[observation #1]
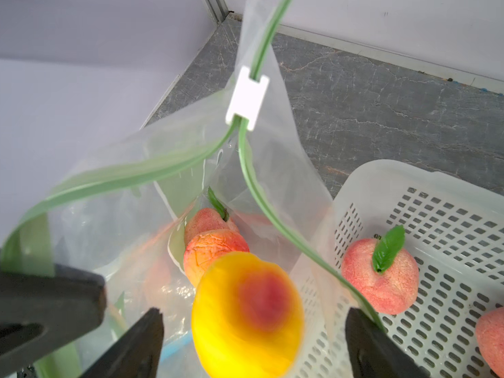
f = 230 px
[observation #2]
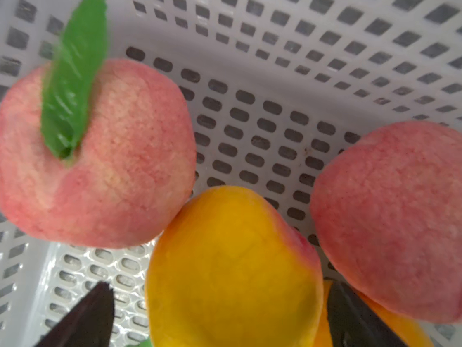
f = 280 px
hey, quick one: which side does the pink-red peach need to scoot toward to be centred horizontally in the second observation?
right

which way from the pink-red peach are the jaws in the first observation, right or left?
left

